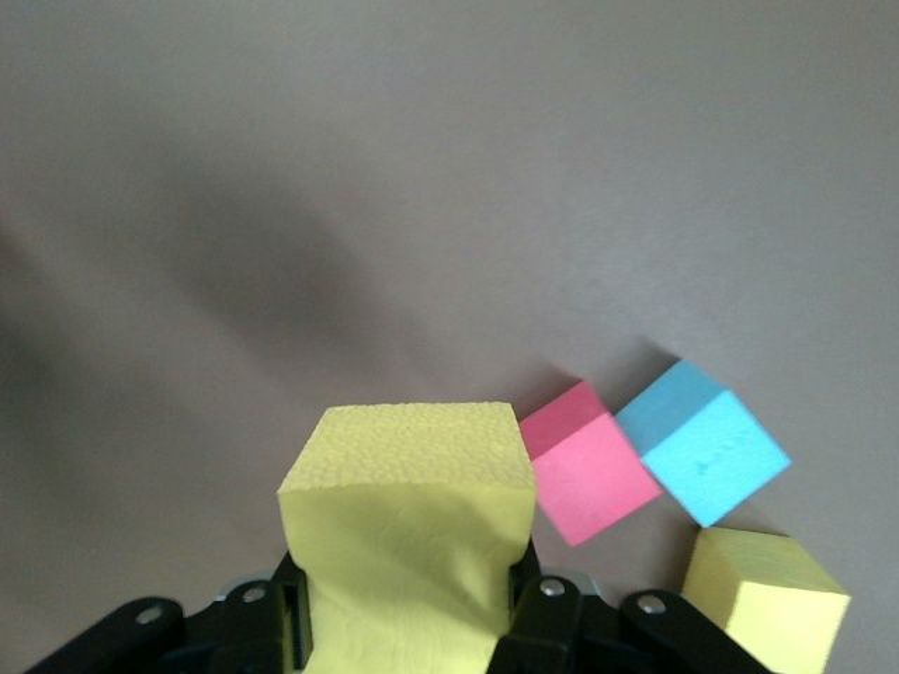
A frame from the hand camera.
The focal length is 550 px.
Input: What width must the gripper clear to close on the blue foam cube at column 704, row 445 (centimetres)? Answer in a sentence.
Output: The width across the blue foam cube at column 704, row 445 works out to 8.0 centimetres.
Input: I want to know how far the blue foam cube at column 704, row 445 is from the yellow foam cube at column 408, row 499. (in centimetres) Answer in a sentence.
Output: The distance from the blue foam cube at column 704, row 445 to the yellow foam cube at column 408, row 499 is 22.4 centimetres.
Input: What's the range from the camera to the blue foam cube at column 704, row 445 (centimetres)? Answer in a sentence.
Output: The blue foam cube at column 704, row 445 appears at a camera distance of 29.0 centimetres.
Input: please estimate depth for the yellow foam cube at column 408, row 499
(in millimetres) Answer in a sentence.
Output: The yellow foam cube at column 408, row 499 is at a depth of 120 millimetres.
